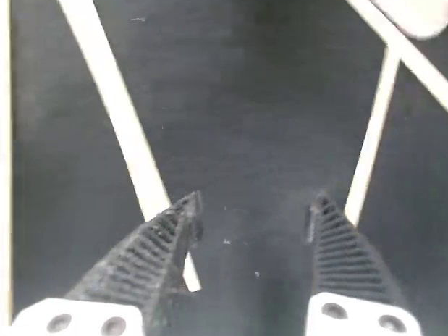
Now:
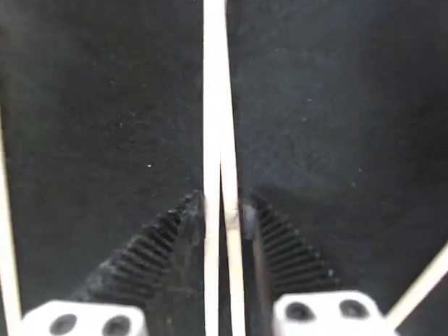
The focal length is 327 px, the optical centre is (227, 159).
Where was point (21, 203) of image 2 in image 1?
[26, 188]
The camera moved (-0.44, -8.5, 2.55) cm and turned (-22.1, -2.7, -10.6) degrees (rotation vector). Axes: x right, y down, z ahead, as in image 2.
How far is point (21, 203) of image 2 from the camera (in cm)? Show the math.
In image 1: (26, 188)
Lens distortion: small
With the camera's turn undone = (26, 188) rotated by (22.1, 2.7, 10.6) degrees = (45, 22)
Disparity in y = 22 − 203 = -181 px
Pixels from centre = 22 − 159 = -137 px
Depth = (focal length × move down − pixels from centre × move ahead) ÷ disparity = (327 × (-8.5) − (-137) × 2.55) ÷ (-181) = (-2779.5 − (-349.35)) ÷ (-181) = -2430.15 ÷ (-181) = 13.4 cm
